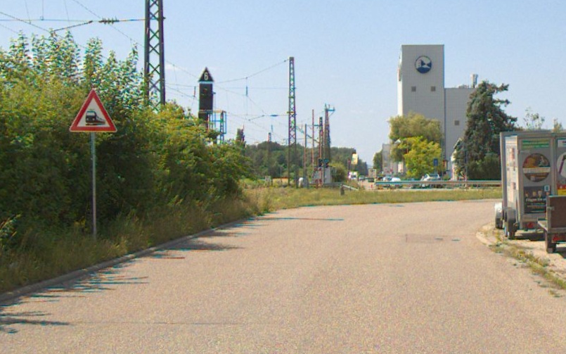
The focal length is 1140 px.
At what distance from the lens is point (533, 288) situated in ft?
49.5

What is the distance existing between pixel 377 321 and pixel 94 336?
2790mm

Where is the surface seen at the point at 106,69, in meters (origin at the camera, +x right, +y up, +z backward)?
(-3.73, 2.20, -24.83)

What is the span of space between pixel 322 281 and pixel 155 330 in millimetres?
5260

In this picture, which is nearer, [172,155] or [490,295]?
[490,295]

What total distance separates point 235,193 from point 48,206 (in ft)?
68.8

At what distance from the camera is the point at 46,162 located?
1917cm

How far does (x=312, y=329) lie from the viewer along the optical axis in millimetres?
11122

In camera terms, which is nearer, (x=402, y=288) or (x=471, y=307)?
(x=471, y=307)

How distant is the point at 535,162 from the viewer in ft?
85.3

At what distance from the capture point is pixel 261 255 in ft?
68.9

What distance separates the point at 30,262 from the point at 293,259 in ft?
18.9

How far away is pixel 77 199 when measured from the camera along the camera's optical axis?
861 inches

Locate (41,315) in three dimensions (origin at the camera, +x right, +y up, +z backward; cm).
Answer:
(-255, -141, -1248)

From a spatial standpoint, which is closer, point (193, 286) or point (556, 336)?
point (556, 336)

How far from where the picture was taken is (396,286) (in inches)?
603

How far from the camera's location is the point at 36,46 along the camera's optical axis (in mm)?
24373

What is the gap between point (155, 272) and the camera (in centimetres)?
1767

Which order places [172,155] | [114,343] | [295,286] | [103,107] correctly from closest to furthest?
1. [114,343]
2. [295,286]
3. [103,107]
4. [172,155]

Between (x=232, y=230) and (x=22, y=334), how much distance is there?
19.0 m

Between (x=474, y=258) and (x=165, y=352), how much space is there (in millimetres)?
11327

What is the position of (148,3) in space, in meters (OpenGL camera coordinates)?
(-4.52, 5.60, -39.25)

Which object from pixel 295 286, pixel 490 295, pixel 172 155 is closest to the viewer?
pixel 490 295
